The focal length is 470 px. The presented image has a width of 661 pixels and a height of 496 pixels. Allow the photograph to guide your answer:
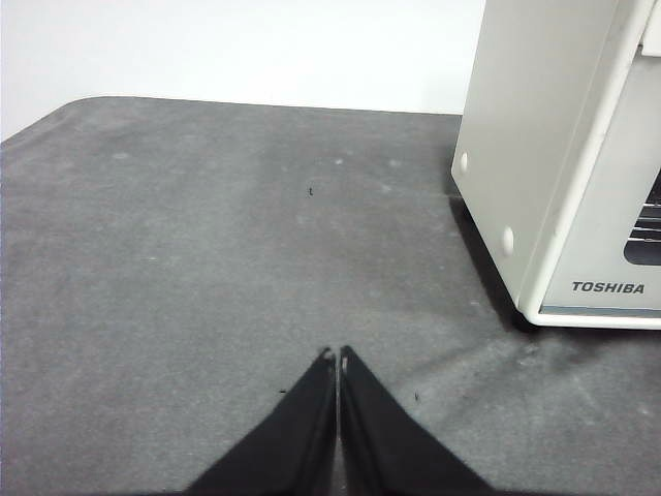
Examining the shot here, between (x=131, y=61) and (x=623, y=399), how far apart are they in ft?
2.214

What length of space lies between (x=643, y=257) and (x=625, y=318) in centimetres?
4.3

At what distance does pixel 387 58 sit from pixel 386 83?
0.033m

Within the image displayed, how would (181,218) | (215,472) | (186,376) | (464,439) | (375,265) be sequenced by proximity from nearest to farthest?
(215,472), (464,439), (186,376), (375,265), (181,218)

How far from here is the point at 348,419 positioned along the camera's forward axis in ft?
0.298

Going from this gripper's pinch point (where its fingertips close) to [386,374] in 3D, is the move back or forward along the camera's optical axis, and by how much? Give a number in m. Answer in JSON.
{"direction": "forward", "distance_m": 0.146}

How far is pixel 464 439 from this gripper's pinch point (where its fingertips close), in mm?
145

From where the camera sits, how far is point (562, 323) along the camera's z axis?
10.82 inches

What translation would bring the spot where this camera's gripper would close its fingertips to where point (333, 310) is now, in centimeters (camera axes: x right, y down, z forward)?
(-0.4, 1.2, 19.0)

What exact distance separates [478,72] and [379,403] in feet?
1.106

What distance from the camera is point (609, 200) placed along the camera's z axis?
0.756 ft

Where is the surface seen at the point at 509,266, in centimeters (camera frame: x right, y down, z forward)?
(10.6, 1.1, 29.2)

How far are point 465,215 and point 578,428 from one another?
0.744ft

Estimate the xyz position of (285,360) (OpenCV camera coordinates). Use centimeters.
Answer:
(-3.1, 6.5, 27.4)

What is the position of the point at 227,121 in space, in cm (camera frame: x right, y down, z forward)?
(-14.5, -16.7, 61.8)

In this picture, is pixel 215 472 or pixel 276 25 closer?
pixel 215 472

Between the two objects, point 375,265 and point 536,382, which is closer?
point 536,382

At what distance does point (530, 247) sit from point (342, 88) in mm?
477

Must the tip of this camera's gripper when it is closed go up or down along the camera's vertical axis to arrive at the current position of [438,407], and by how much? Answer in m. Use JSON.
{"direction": "down", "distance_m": 0.055}

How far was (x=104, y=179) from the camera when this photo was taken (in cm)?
45.6

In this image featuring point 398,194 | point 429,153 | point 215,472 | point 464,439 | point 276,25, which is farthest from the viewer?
point 276,25

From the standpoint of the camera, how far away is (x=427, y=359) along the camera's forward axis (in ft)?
0.922

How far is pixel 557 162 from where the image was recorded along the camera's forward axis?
237mm

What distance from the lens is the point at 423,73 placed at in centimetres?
66.4

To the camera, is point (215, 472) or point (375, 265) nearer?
point (215, 472)

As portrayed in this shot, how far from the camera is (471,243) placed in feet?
1.294

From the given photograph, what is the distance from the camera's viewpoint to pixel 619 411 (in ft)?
0.839
